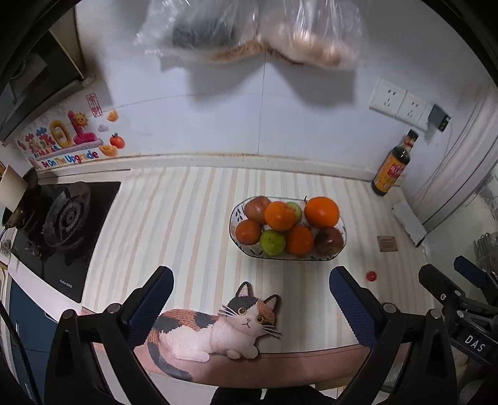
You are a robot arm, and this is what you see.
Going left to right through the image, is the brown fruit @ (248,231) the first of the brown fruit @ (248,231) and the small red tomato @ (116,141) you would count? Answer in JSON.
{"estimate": "no"}

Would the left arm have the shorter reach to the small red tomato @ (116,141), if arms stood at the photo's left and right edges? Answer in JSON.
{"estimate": "yes"}

